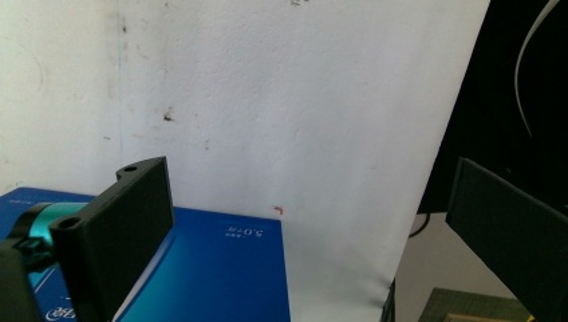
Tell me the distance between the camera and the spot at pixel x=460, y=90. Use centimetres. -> 29.0
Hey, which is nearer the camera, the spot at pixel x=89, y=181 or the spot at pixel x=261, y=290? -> spot at pixel x=261, y=290
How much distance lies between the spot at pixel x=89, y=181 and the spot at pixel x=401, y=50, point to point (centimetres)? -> 30.7
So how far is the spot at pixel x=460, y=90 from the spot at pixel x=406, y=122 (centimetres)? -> 7.2
